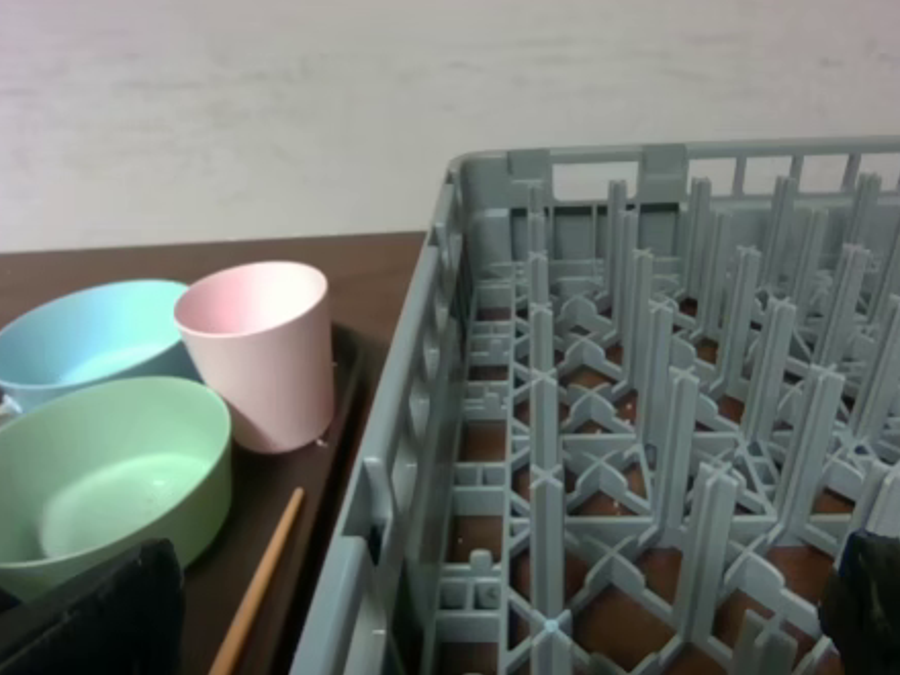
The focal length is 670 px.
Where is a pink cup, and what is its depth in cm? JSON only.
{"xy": [262, 354], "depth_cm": 30.9}
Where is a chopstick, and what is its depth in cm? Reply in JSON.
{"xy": [250, 602], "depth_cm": 27.3}
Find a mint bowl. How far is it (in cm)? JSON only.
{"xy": [80, 489], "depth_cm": 33.0}
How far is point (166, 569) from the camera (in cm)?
9.2
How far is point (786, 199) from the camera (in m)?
0.43
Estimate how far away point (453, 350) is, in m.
0.35
